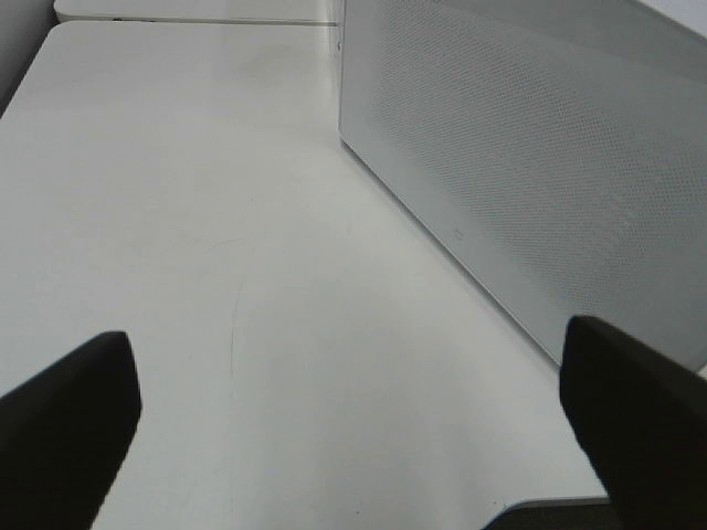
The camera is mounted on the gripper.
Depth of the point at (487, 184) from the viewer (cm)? About 37.7 centimeters.
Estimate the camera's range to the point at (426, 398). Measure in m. About 0.382 meters.
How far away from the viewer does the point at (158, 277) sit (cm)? About 43.5 centimeters.
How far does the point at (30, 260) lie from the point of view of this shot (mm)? About 439 millimeters.
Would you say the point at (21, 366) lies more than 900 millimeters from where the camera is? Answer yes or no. No.
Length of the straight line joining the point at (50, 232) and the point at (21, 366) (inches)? About 4.8 inches.
